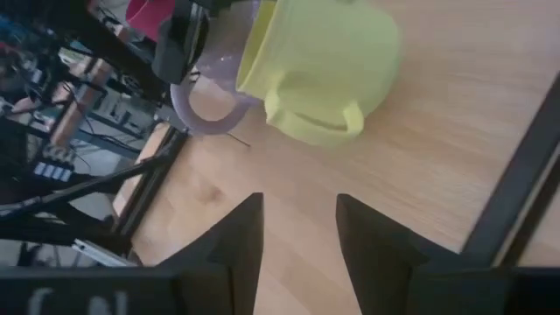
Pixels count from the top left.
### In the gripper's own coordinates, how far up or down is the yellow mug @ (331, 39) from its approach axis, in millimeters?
62 millimeters up

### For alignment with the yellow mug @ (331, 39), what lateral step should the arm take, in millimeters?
22 millimeters right

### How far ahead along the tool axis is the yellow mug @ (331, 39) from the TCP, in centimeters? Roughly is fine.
10 centimeters

